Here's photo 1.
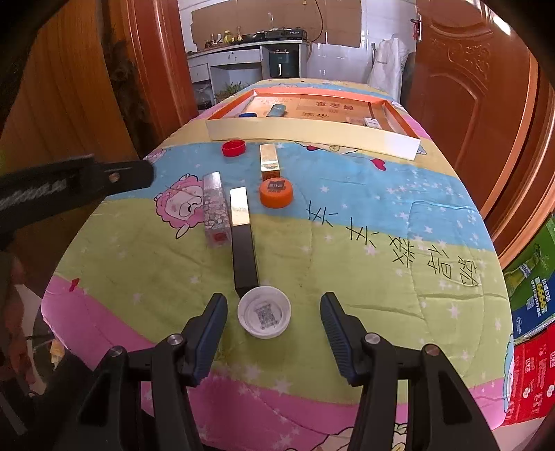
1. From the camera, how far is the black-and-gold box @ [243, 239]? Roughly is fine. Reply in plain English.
15cm from the camera.
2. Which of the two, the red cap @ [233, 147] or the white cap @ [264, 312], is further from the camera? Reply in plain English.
Probably the red cap.
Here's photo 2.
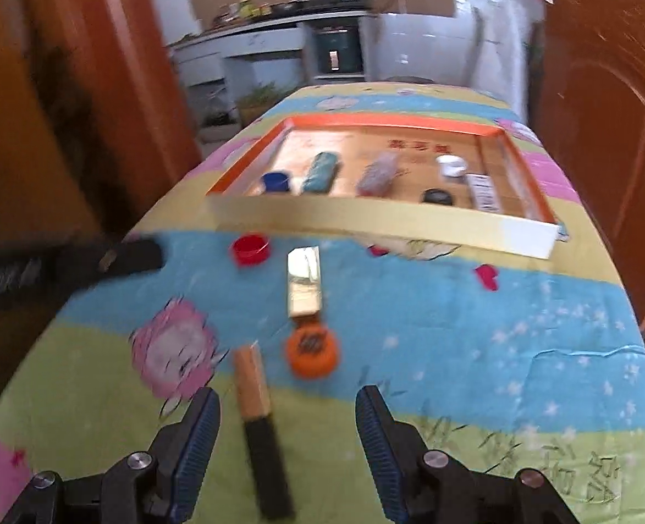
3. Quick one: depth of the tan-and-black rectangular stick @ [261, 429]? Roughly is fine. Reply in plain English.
It's about 15cm away.
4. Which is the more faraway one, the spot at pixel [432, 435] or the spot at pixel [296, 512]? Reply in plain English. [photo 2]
The spot at pixel [432, 435].
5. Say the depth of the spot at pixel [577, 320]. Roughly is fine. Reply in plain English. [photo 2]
It's roughly 19cm from the lens.
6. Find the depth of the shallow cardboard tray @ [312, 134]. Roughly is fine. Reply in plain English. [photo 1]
Depth: 25cm.
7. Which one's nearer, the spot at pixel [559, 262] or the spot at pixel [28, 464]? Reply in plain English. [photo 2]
It looks like the spot at pixel [28, 464] is nearer.
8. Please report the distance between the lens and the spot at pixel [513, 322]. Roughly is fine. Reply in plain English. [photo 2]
The spot at pixel [513, 322] sits about 19cm away.
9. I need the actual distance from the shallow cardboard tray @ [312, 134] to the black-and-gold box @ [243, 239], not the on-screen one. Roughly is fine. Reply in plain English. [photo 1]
About 18cm, straight-line.
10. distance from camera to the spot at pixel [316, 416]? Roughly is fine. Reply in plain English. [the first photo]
Looks like 8cm.
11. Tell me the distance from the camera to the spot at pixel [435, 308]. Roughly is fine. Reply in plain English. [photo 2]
Roughly 21cm.
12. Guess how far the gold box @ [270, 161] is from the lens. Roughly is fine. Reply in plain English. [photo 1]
The camera is 20cm from the gold box @ [270, 161].
